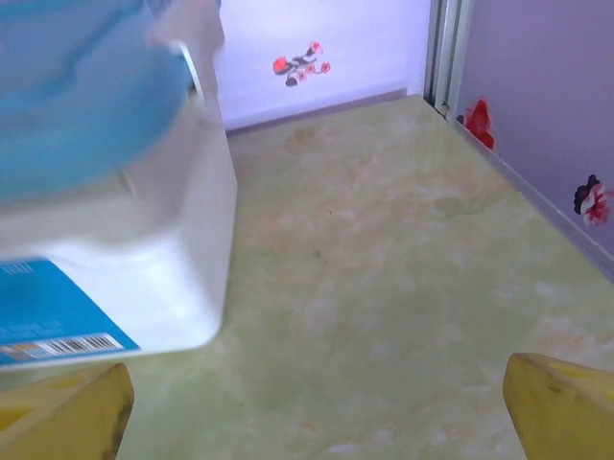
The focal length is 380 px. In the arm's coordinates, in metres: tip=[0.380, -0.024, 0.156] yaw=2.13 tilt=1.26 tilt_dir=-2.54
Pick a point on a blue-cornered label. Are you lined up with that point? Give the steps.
Blue-cornered label: pixel (50, 320)
Where the gripper would land, going straight down: below the image
Gap right in the image: about -0.160 m
Gap up in the image: about 0.076 m
Image right, in the arm's axes = (cos(yaw), sin(yaw)) = (cos(2.13), sin(2.13)) = (-0.531, 0.848)
Image up, in the arm's axes = (-sin(yaw), cos(yaw)) = (-0.848, -0.531)
Move = gap right * image right + gap up * image up = -0.160 * (-0.531, 0.848) + 0.076 * (-0.848, -0.531) = (0.021, -0.176) m
New position = tip + move = (0.380, -0.024) + (0.021, -0.176) = (0.401, -0.200) m
Distance to move = sqrt(0.021^2 + (-0.176)^2) = 0.177 m
Lined up (within 0.02 m)? 0.177 >= 0.02, so no
